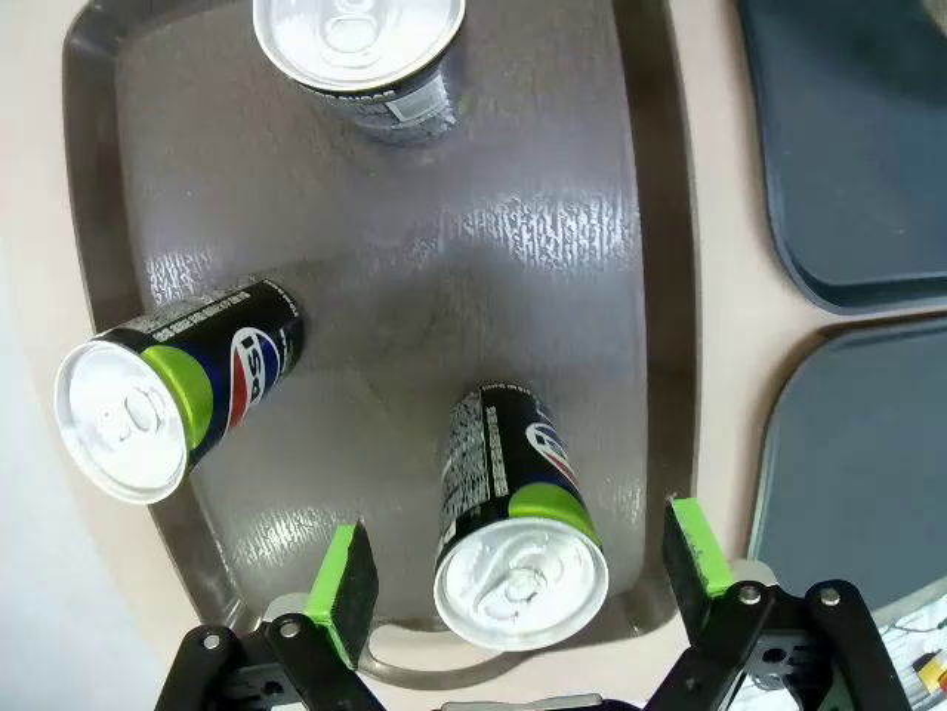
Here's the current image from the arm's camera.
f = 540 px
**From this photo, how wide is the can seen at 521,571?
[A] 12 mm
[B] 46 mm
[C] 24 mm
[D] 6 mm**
B

